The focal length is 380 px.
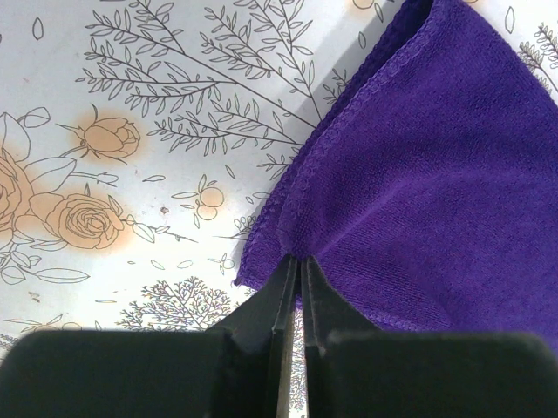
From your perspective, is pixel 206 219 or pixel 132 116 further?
pixel 206 219

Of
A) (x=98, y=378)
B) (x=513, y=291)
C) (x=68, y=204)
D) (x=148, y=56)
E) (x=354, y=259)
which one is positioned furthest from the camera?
(x=513, y=291)

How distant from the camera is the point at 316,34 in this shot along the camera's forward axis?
137 mm

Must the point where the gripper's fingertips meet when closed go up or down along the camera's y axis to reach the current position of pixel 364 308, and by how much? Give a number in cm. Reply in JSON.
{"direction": "down", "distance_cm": 3.1}

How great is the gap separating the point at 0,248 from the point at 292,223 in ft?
0.393

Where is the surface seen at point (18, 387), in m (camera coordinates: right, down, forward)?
(-0.022, 0.015, 0.032)

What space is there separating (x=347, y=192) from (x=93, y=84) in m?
0.103

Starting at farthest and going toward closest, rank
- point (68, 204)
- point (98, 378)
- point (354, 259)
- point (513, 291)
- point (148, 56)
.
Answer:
point (513, 291) → point (354, 259) → point (68, 204) → point (148, 56) → point (98, 378)

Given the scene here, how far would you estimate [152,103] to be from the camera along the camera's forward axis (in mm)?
141

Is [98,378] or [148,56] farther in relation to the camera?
[148,56]

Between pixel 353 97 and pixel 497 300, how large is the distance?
0.525ft

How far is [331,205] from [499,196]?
8.7 cm

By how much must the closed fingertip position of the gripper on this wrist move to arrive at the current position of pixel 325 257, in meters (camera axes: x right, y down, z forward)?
(0.014, 0.002, 0.027)

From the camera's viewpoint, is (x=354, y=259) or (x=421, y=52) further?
(x=354, y=259)

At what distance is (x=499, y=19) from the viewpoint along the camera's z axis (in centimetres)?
14.4

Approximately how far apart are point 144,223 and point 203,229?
0.025 metres

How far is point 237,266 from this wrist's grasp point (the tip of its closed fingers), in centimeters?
4.5

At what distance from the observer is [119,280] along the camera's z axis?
0.177 meters

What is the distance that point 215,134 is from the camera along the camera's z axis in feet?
0.492

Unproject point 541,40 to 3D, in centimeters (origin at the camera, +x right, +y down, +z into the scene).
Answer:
(11.1, -7.2, 15.1)

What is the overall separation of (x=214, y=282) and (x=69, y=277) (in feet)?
0.208

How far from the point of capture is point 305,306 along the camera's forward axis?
9.4 centimetres

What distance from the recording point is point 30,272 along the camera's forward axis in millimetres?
168

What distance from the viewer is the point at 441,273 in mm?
199

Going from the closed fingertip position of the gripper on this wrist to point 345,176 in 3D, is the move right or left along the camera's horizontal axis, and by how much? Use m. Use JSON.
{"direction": "right", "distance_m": 0.020}

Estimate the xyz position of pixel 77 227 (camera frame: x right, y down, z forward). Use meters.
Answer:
(-0.083, 0.008, 0.161)

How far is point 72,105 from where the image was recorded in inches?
5.41
